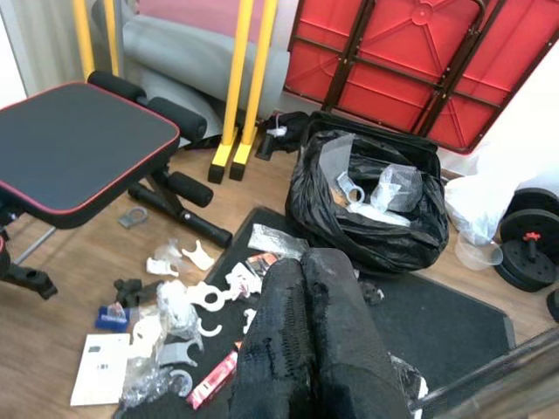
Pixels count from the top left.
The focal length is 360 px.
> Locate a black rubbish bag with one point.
(367, 210)
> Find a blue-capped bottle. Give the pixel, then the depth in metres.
Blue-capped bottle not visible
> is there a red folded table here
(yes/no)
Yes
